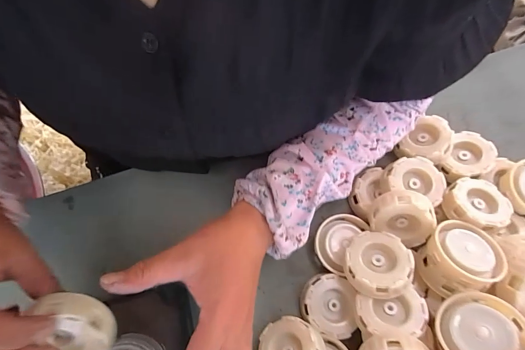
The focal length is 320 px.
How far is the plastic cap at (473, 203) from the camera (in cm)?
32.7
